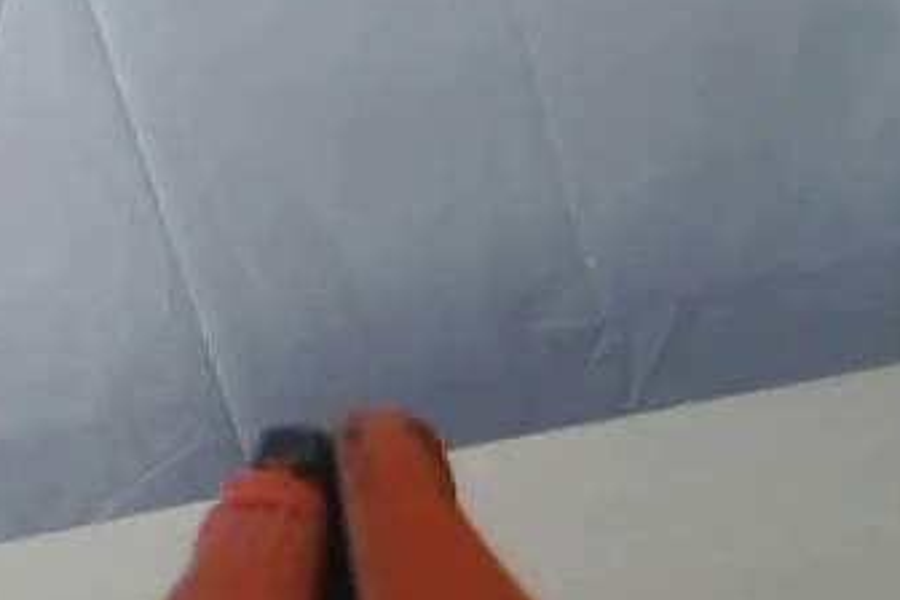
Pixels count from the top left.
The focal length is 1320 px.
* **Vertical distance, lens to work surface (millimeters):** 319
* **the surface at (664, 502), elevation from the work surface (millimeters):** 0
